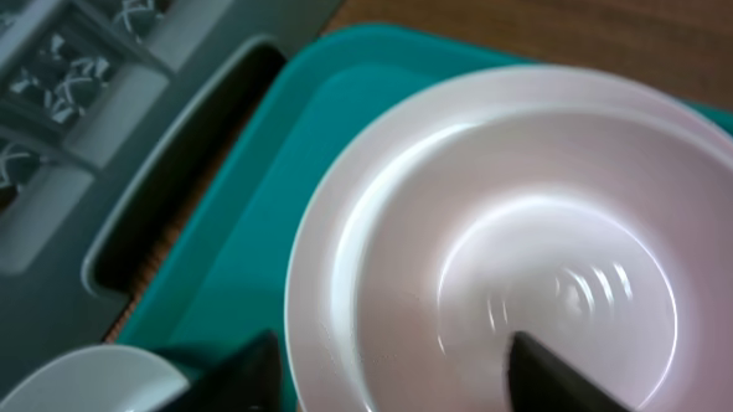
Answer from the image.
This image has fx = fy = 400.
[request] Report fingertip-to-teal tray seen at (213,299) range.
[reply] 5.4 inches
